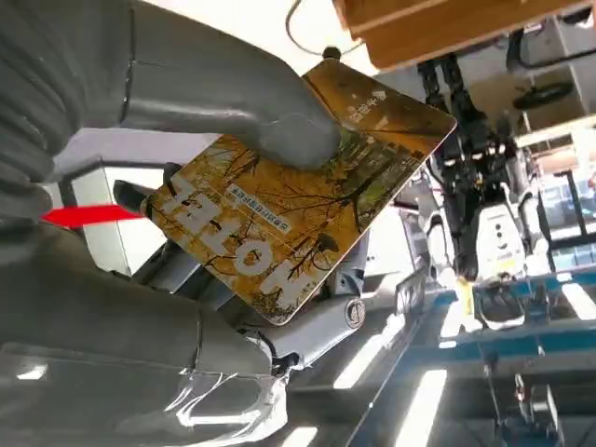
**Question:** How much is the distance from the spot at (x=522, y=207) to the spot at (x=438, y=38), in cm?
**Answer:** Approximately 216.5 cm.

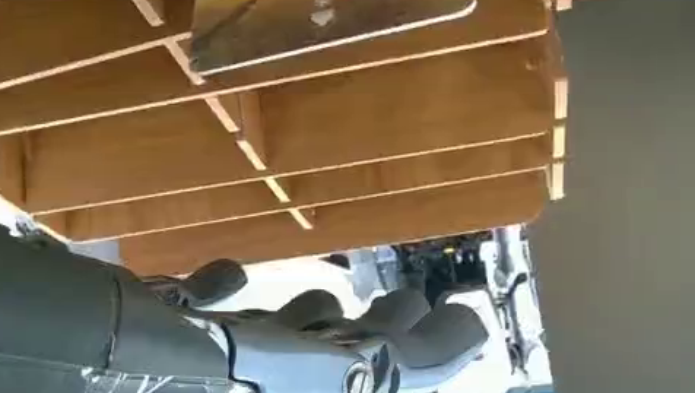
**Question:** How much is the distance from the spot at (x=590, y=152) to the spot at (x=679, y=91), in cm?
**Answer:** Approximately 5.8 cm.

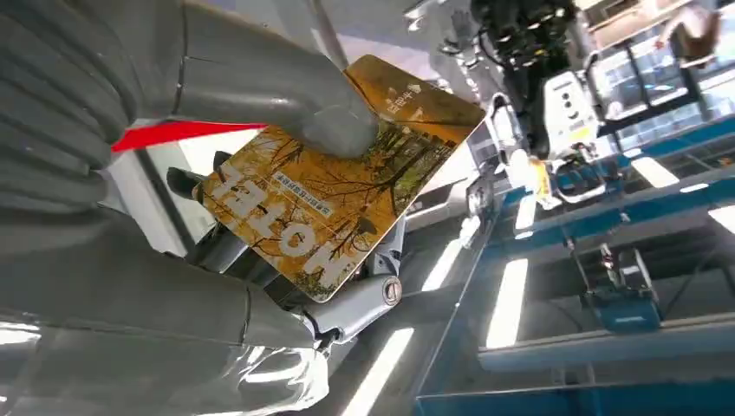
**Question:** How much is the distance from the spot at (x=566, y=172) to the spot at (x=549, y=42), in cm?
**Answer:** Approximately 67.0 cm.

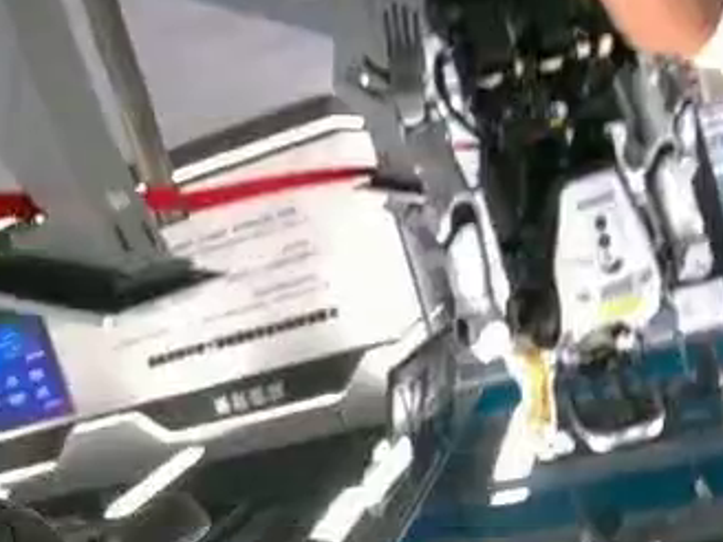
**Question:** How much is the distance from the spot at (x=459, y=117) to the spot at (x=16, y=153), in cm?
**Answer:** Approximately 110.1 cm.

